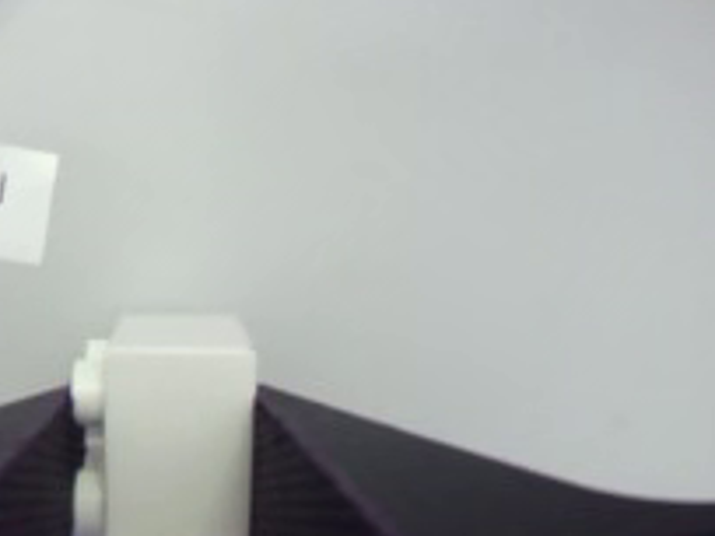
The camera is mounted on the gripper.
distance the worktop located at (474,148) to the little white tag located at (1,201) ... 8.6 cm.
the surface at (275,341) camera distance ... 13.7 cm.
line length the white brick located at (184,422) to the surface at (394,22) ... 8.5 cm.
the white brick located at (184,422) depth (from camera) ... 9.2 cm.
